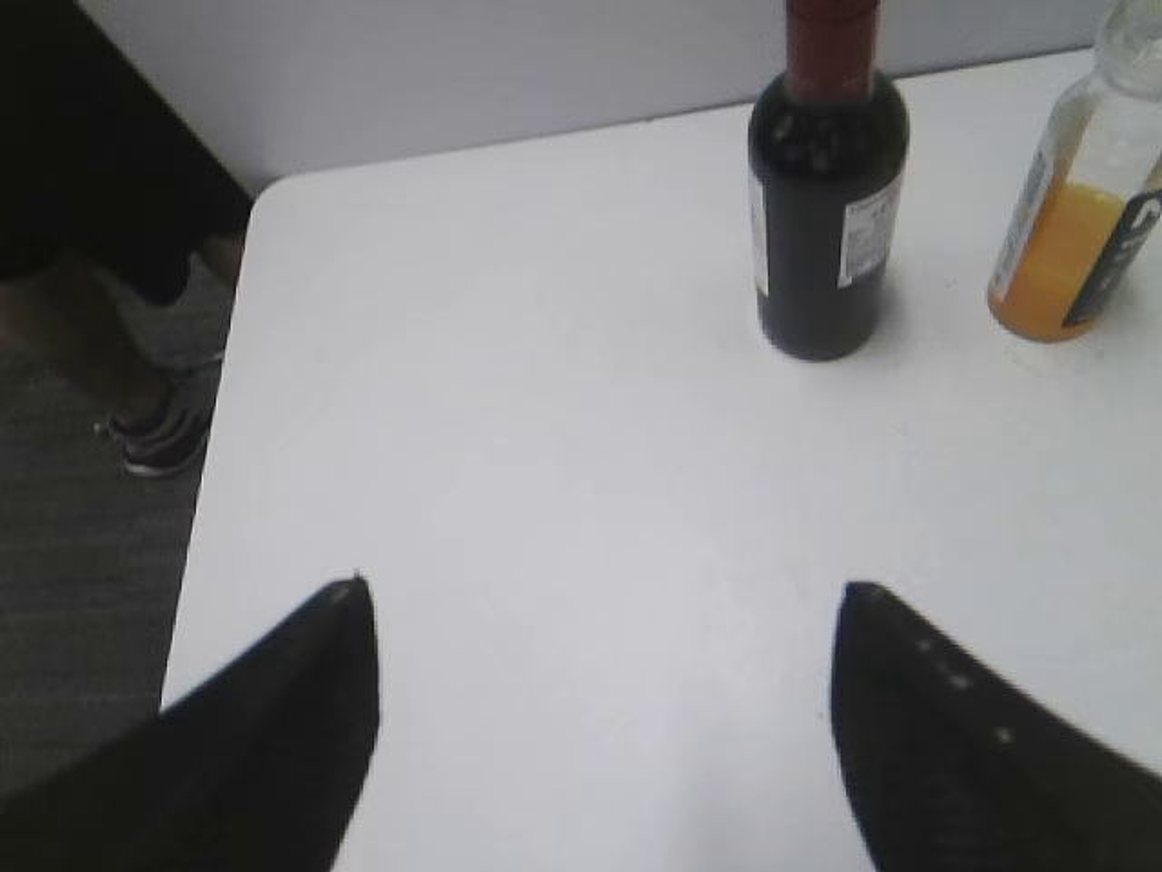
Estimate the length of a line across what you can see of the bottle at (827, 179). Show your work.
Real size ≈ 5.6 cm
Opposite edges: (752, 179), (899, 179)
Apparent size = 899 − 752 = 147 px
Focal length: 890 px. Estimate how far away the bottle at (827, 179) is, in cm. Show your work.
Depth = focal length × real size / apparent size = 890 × 5.6 / 147 = 33.9 cm
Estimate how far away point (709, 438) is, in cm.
46.2
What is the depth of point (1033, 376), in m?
0.439
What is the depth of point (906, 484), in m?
0.429
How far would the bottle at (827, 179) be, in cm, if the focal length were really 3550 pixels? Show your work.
Depth = focal length × real size / apparent size = 3550 × 5.6 / 147 = 135.2 cm
